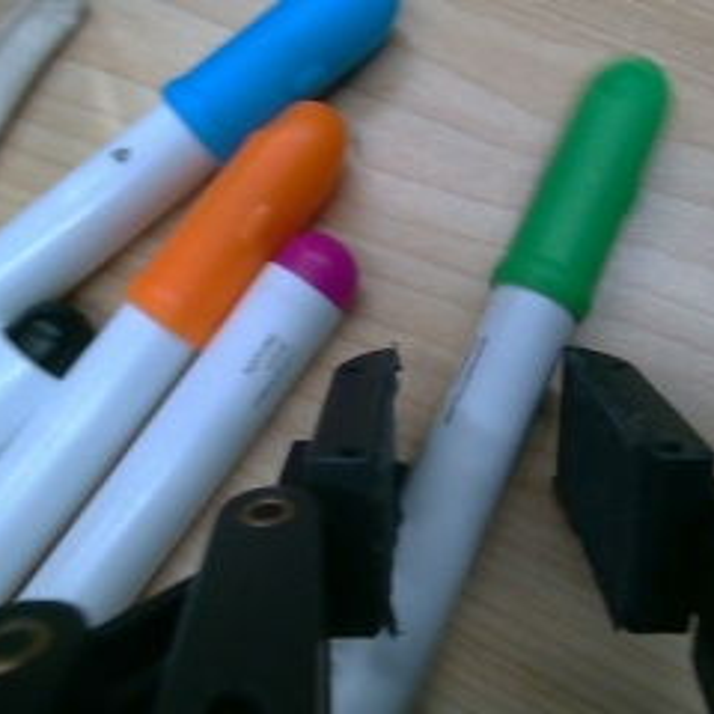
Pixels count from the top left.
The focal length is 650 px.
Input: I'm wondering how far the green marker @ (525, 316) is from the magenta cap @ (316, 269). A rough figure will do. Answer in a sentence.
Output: Between the magenta cap @ (316, 269) and the green marker @ (525, 316), the distance is 4 cm.
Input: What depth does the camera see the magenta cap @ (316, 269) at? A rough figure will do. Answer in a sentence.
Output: The distance from the camera to the magenta cap @ (316, 269) comes out to 11 cm.
